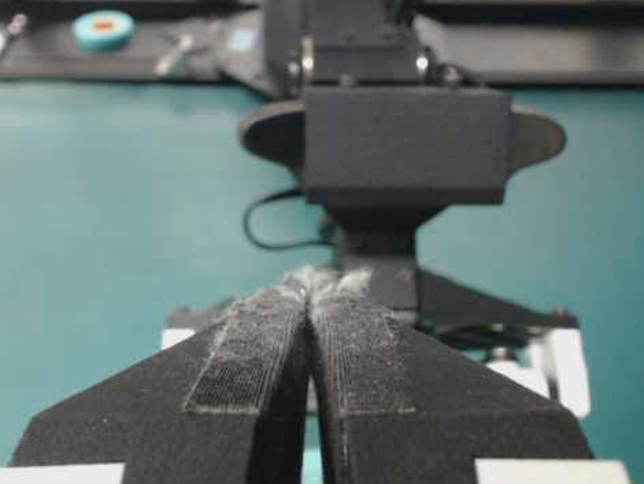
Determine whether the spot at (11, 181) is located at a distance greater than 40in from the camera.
nope
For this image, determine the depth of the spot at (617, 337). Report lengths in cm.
55.4
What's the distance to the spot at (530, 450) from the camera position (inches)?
3.2
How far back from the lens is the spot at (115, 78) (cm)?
83.4
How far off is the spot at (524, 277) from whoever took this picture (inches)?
23.7
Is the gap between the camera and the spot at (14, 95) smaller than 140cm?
yep
